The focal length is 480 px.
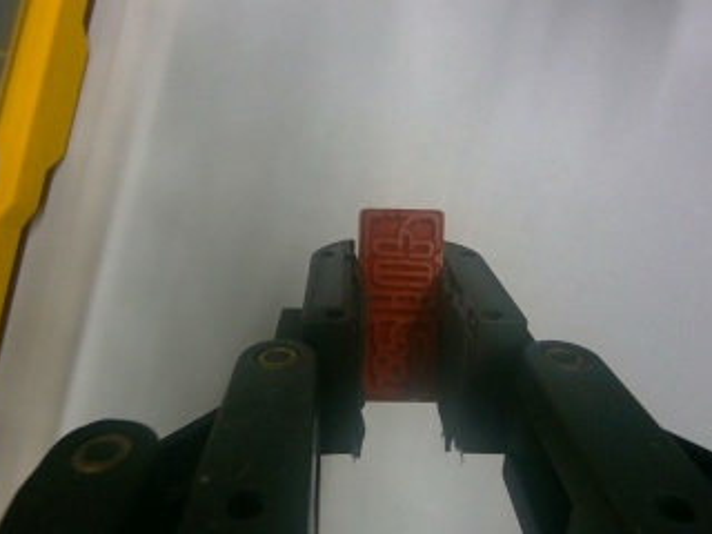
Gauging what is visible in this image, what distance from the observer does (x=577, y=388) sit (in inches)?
2.56

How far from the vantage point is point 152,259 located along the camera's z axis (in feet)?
0.664

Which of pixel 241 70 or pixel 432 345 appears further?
pixel 241 70

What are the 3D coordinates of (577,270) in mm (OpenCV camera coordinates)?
(88, 1, 194)

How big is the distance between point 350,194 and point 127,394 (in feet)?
0.410

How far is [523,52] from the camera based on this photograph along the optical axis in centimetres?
20.0

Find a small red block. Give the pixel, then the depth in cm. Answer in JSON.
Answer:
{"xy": [401, 301], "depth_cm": 9.2}

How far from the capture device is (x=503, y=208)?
196 mm

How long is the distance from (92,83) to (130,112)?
0.073 ft

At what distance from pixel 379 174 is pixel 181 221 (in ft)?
0.281

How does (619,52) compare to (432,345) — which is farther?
(619,52)

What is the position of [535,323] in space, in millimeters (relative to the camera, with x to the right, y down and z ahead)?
(71, 23, 193)

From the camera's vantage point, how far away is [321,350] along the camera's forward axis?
75mm

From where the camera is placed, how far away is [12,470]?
0.200 metres

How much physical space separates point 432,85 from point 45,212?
0.174 m

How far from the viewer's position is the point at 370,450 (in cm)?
19.4

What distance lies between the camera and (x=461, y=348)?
0.078 meters
